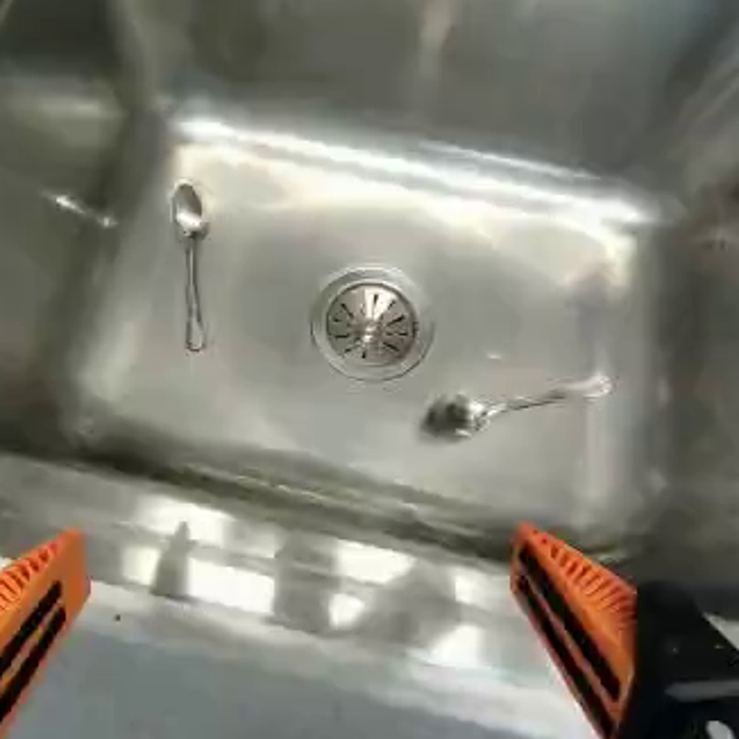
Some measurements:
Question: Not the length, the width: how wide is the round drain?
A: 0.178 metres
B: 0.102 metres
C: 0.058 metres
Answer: B

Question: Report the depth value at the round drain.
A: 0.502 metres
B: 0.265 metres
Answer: A

